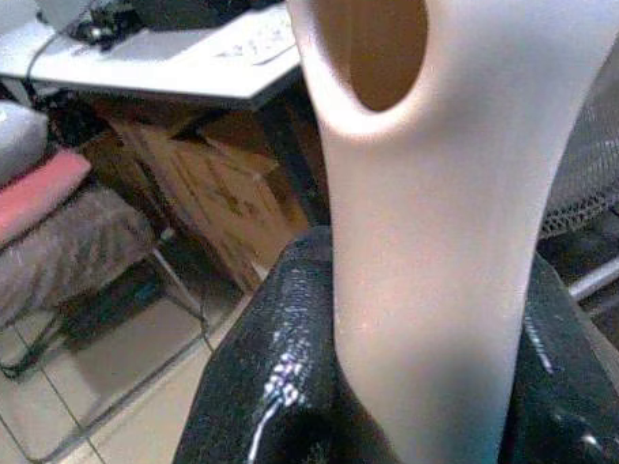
(1) Compare the depth of the surface at <63, 229> and the surface at <516, 372>. Which is farther? Format: JSON
Solution: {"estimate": "surface at <63, 229>"}
(2) Camera distance of the surface at <57, 444>? Report lengths in millimeters. Format: JSON
Solution: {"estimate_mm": 1296}
(3) ok so the surface at <546, 350> and the surface at <44, 240>, which one is further away from the camera in this shot
Format: JSON
Solution: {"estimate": "surface at <44, 240>"}
(4) What's the z-distance of the surface at <70, 169> from the camera? Report lengths in millimeters. Format: JSON
Solution: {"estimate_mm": 1207}
(5) Give me the depth of the surface at <74, 242>. Report lengths in millimeters. Format: JSON
Solution: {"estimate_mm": 1136}
(6) Let me check the distance from the surface at <546, 350> to the surface at <516, 372>. Report lengths in millimeters. Format: JSON
Solution: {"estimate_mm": 5}
